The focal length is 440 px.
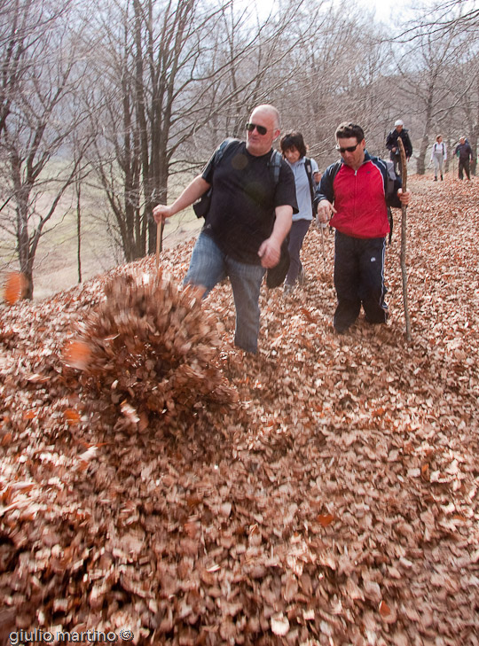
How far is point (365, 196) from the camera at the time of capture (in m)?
4.96

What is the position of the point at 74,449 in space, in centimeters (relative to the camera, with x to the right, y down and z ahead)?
(-112, 86, 296)

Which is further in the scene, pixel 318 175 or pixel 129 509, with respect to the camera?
pixel 318 175

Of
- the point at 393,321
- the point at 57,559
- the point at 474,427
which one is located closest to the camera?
the point at 57,559

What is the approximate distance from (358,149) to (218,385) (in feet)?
9.94

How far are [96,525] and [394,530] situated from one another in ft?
6.24

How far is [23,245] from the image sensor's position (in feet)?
45.6

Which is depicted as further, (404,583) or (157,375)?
(157,375)

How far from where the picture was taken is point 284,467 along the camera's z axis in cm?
334

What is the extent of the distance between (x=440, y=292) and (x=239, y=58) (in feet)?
28.5

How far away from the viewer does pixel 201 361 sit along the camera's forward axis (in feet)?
11.1

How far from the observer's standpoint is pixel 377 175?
192 inches

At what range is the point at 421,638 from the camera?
228cm

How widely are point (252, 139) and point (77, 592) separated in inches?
136

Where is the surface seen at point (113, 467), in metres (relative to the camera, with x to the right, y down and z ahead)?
(-0.84, 0.97, 2.91)

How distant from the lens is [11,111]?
35.8 ft

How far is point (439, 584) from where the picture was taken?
254 centimetres

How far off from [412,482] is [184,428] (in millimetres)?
1780

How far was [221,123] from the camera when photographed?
44.2ft

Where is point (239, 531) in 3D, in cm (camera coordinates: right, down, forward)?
(0, 132, 275)

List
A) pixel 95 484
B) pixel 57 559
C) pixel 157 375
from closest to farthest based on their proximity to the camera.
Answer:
pixel 57 559 < pixel 95 484 < pixel 157 375

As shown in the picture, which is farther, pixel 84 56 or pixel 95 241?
pixel 95 241

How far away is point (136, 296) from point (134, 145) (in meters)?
13.1
